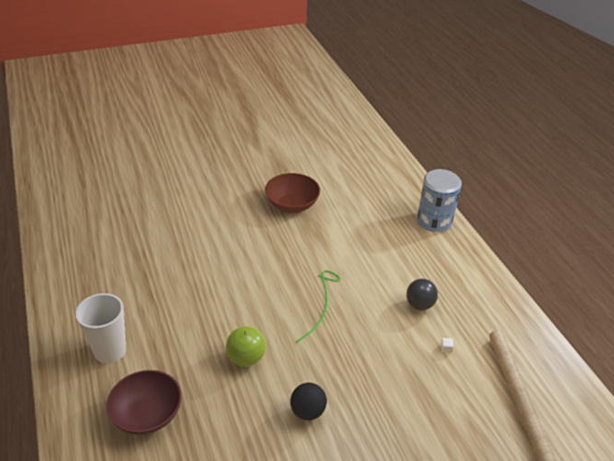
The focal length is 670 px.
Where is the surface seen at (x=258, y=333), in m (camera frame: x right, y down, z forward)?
(-0.078, 0.165, 1.083)

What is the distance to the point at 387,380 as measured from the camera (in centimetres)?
108.6

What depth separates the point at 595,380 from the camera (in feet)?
3.597

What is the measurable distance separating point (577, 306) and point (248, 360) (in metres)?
1.588

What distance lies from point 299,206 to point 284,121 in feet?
1.256

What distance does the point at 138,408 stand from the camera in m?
1.032

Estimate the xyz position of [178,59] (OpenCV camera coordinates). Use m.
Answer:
(-0.356, -0.473, 1.881)

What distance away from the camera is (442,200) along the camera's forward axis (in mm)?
1303

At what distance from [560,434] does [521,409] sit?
68 millimetres

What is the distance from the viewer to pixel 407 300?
118.9 centimetres

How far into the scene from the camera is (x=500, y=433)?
1.018 metres

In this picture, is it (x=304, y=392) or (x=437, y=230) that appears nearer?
(x=304, y=392)

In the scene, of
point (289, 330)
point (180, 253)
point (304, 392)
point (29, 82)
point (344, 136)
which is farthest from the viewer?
point (29, 82)

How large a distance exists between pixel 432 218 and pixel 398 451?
19.87 inches

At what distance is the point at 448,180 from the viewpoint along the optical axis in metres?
1.312

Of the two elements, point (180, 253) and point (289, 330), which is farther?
point (180, 253)

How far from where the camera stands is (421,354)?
112.8cm
